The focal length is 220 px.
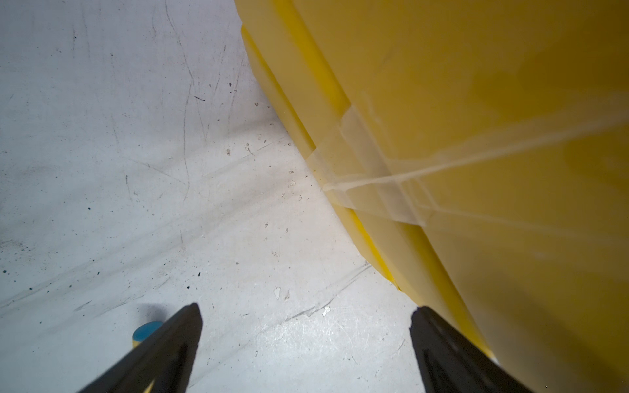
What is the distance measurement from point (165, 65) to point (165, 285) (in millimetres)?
199

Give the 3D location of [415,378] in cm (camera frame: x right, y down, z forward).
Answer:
(12.0, 19.6, 25.0)

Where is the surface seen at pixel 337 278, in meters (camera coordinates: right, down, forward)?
(0.030, 0.085, 0.237)

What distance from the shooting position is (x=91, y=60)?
0.204 m

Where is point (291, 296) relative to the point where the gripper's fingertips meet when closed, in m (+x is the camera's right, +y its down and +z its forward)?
(-0.019, 0.050, 0.136)

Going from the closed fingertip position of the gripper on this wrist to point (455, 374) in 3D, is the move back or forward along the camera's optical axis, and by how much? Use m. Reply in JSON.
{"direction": "back", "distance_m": 0.021}

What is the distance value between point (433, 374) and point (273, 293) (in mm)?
169

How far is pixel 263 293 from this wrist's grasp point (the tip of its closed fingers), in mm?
148

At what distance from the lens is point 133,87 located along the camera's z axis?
0.209 m

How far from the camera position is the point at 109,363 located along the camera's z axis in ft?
0.693

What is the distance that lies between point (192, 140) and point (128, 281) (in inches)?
5.54

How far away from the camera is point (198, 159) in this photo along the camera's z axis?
0.713 feet

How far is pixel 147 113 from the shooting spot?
21.1 cm

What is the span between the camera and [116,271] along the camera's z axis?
211 mm

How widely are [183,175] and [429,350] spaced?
0.741 feet

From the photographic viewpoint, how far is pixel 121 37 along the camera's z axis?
207mm

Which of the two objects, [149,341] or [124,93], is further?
[124,93]

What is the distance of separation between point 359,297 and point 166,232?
0.208m

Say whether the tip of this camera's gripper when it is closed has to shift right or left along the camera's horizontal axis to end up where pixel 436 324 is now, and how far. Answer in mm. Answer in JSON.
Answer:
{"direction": "right", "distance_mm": 48}

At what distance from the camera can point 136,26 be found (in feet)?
0.683

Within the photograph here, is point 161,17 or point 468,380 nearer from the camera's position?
point 468,380

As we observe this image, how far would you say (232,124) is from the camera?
0.723 ft

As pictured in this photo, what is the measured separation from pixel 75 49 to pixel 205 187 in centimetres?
16.3

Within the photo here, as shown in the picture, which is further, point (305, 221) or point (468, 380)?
point (305, 221)

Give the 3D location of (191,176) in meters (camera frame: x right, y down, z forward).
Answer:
(-0.116, -0.015, 0.217)
